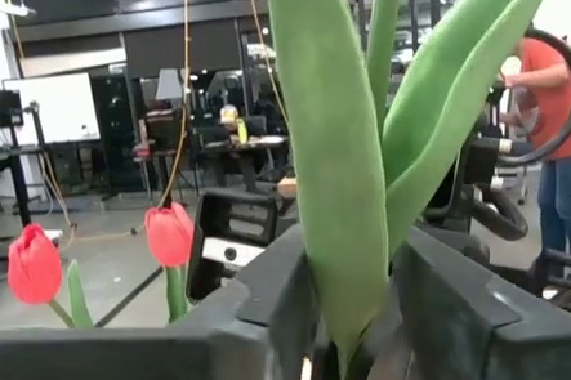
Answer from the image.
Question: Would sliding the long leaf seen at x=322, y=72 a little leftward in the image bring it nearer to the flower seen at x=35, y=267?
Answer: yes

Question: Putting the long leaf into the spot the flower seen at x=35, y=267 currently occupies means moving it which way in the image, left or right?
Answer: left

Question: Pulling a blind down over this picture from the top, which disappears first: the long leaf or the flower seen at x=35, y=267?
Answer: the long leaf

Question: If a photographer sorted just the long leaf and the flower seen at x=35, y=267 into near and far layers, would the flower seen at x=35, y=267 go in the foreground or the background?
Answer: the background

